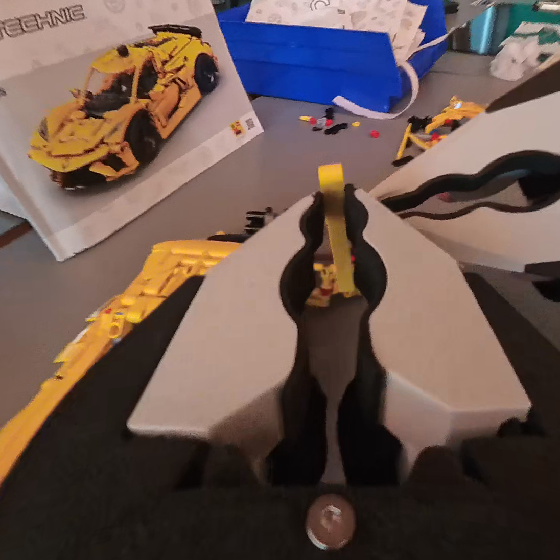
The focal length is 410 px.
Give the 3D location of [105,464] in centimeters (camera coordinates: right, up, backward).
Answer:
(-2.4, -2.6, -6.7)

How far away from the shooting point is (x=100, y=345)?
0.231 m

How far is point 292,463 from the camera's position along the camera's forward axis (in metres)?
0.219

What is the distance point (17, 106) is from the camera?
0.316 meters

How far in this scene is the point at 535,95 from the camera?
0.426 ft

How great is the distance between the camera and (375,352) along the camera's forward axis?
7.6 cm

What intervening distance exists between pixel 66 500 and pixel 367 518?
4.0 centimetres

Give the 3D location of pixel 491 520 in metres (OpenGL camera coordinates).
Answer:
(0.026, -0.029, -0.050)

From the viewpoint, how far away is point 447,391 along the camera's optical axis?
0.224 ft

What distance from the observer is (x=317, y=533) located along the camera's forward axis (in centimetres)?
5.3

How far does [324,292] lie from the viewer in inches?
10.82

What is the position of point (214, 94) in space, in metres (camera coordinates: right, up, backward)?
(-0.067, 0.210, -0.453)

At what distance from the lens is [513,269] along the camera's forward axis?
0.132 m
